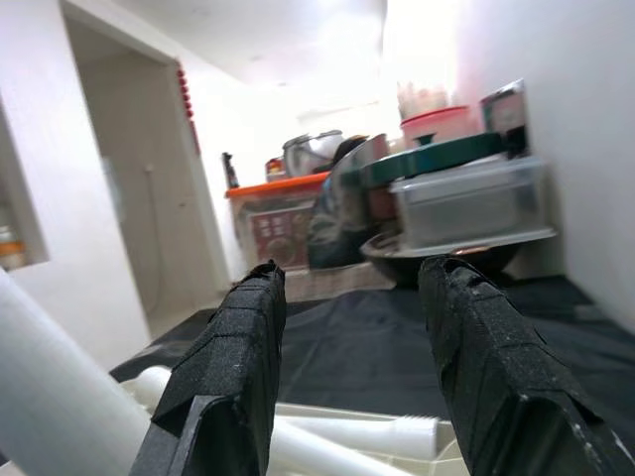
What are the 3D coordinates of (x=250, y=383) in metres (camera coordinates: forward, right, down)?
(0.063, -0.010, 0.023)

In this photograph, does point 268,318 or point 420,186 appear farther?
point 420,186

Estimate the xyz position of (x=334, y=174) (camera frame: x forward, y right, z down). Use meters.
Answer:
(1.038, 0.054, -0.158)

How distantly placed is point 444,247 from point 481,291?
2.391 ft

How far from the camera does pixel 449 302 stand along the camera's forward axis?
84 millimetres

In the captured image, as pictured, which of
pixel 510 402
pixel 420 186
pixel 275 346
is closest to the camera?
pixel 510 402

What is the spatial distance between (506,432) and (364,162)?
0.993 m

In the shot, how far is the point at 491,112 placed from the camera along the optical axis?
3.010ft

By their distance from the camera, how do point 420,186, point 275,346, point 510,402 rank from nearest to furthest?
point 510,402
point 275,346
point 420,186

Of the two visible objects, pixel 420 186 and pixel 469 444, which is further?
pixel 420 186

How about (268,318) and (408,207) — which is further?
(408,207)

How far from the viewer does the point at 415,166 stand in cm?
81.3

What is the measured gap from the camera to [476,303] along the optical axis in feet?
0.251

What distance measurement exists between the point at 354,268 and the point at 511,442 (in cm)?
96.6

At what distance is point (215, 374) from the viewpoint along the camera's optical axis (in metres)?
0.064

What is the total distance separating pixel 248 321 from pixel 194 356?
0.011 metres

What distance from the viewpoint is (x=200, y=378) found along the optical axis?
6.4 cm

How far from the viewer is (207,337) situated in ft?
0.233

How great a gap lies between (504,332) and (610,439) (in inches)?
0.78

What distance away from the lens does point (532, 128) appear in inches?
31.14

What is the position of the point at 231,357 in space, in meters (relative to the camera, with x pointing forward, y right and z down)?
(0.066, -0.013, 0.020)

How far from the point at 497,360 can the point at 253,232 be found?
42.91 inches

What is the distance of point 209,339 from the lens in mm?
70
